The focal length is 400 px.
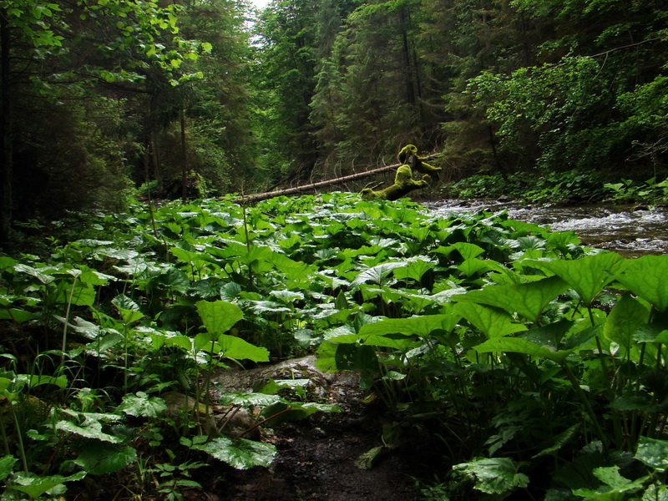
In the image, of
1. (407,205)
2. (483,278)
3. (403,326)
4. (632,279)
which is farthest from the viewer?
(407,205)

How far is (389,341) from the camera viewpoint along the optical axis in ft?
4.31

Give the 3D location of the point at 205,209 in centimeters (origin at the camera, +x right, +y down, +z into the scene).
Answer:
(-213, -69, 677)

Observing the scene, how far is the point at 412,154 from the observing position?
36.3ft

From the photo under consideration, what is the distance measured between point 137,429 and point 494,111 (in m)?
11.4

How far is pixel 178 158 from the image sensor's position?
46.9 feet

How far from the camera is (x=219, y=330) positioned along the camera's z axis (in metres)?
1.34

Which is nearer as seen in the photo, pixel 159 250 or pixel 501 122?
pixel 159 250

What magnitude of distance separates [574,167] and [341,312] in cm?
1213

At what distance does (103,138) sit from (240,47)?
14645mm

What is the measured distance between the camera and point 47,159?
5965 millimetres

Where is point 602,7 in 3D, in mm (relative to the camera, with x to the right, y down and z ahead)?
(6567, -5926, 9559)

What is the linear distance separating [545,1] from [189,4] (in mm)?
11486

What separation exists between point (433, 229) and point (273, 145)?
27.8 metres

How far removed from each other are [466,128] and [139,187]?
14085 millimetres

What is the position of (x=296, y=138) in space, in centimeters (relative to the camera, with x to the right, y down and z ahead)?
(-247, -739, 2654)

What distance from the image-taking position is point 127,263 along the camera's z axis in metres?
3.07

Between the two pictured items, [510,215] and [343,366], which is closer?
[343,366]

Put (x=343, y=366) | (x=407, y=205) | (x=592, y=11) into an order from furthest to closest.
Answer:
(x=592, y=11)
(x=407, y=205)
(x=343, y=366)

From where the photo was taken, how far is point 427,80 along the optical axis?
19463mm

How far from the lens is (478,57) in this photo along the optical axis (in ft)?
48.8

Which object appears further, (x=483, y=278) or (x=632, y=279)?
(x=483, y=278)

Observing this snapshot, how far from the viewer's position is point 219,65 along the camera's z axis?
1565 cm
